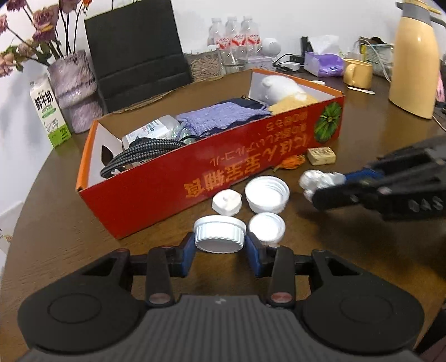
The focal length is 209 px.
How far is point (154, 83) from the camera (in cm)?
51.9
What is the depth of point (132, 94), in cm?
51.1
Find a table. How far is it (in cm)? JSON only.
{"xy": [348, 250], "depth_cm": 14.7}
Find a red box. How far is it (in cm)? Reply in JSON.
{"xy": [229, 170], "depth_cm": 20.2}
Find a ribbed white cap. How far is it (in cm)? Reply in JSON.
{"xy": [220, 234], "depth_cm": 13.6}
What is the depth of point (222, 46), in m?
0.569
